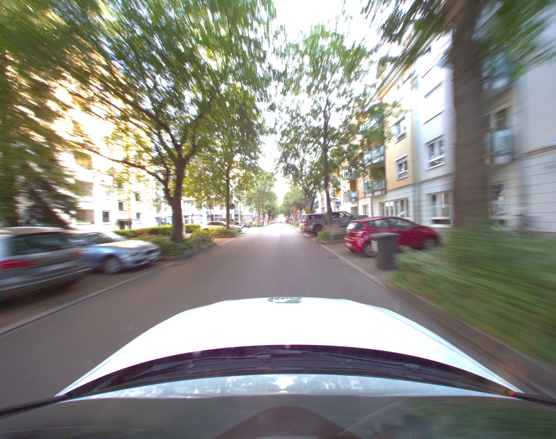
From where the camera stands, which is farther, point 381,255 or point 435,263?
point 381,255

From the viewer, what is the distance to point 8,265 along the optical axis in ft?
13.2

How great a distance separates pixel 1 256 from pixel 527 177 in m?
14.8

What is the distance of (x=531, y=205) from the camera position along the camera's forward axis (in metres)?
7.42

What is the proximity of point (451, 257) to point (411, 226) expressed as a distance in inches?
204

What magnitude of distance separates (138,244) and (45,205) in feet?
32.3

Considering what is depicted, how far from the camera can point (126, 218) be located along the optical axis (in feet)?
86.4

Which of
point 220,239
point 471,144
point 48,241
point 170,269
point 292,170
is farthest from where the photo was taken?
point 220,239

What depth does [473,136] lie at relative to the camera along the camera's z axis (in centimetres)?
322

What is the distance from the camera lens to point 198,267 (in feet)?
23.6

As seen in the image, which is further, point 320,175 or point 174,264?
point 320,175

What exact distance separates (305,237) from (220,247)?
25.1ft

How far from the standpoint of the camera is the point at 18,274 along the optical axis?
4.04 m

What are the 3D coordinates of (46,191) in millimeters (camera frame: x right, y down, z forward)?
(-13199, -1482, 11687)

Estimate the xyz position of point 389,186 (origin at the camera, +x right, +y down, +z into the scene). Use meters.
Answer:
(8.86, -2.59, 17.10)

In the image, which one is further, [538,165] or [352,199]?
[352,199]

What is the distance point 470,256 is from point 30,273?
26.2ft

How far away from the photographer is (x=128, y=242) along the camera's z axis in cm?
741

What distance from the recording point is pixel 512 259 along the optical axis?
8.91 feet

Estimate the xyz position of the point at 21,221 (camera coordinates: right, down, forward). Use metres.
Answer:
(-13.72, 0.17, 10.95)

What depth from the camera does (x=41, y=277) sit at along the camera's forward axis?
4.32m

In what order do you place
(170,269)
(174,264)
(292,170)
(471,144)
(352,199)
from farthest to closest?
(352,199) → (292,170) → (174,264) → (170,269) → (471,144)

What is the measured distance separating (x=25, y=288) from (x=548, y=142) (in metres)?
14.6
